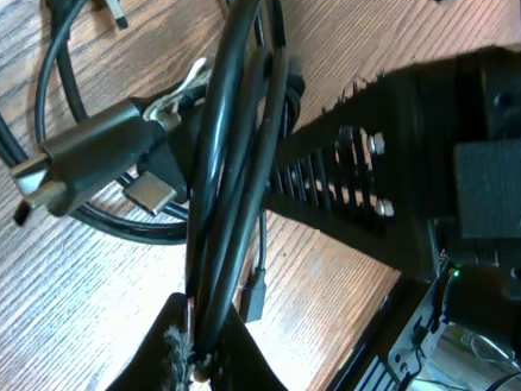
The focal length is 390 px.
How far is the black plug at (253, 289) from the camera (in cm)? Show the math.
Actual size ≈ 3.4 cm
Edges: (249, 322), (257, 269)
Size in the image = √((257 - 249)² + (322 - 269)²) = 54 px
Distance = focal length × actual size / size in the image = 390 × 3.4 / 54 = 24.6 cm
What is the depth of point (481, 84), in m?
0.098
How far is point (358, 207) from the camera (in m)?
0.135
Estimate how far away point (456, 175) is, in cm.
10.4
